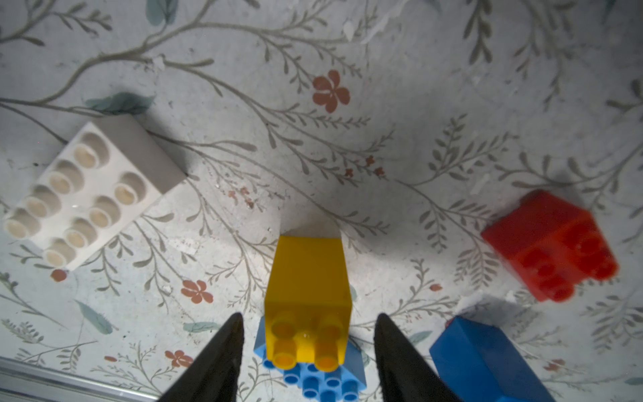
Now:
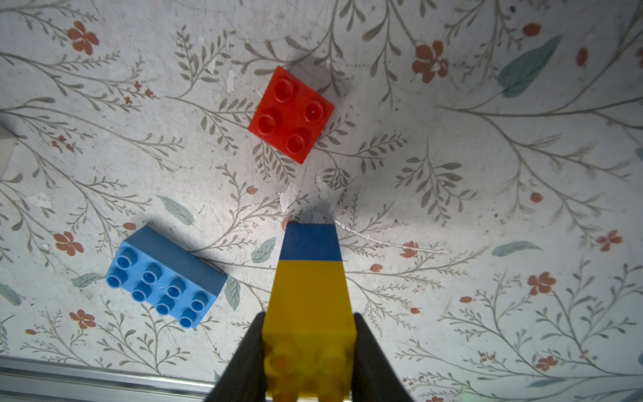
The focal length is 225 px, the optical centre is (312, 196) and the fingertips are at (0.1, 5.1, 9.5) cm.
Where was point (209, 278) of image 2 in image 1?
[356, 363]
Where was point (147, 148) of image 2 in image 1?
[344, 224]
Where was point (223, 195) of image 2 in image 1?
[402, 285]
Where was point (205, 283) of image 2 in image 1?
[357, 371]
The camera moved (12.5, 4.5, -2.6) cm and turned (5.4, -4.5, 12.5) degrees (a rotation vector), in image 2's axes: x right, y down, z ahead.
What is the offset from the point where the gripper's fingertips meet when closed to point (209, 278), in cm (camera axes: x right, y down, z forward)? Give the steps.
Match in image 1: (356, 363)
Lens distortion: small
With the camera's turn undone = (356, 363) rotated by (-5.4, 4.5, -12.5) degrees = (420, 386)
Parallax in x = 420 − 209 = 211 px
Pixels from centre = 420 − 312 = 108 px
Depth = (focal length × move right − pixels from centre × move ahead) / parallax = (225 × 12.5 − 108 × (-2.6)) / 211 = (2812.5 − (-280.8)) / 211 = 3093.3 / 211 = 14.7 cm
Right of the camera ≈ -6.6 cm
Down from the camera ≈ 5.0 cm
From the fingertips = (right, down, depth) − fingertips = (-6.6, 5.0, 14.7) − (0.1, 5.1, 9.5) = (-6.7, -0.1, 5.2) cm
If I closed now, would that point be between the fingertips? no
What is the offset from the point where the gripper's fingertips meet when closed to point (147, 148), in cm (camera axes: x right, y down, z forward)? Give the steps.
Match in image 1: (344, 224)
Lens distortion: small
With the camera's turn undone = (344, 224) rotated by (-5.4, 4.5, -12.5) degrees = (371, 236)
Parallax in x = 371 − 147 = 224 px
Pixels from centre = 371 − 312 = 59 px
Depth = (focal length × move right − pixels from centre × move ahead) / parallax = (225 × 12.5 − 59 × (-2.6)) / 224 = (2812.5 − (-153.4)) / 224 = 2965.9 / 224 = 13.2 cm
Right of the camera ≈ -9.6 cm
Down from the camera ≈ -2.6 cm
From the fingertips = (right, down, depth) − fingertips = (-9.6, -2.6, 13.2) − (0.1, 5.1, 9.5) = (-9.7, -7.7, 3.7) cm
If I closed now, would that point be between the fingertips? no
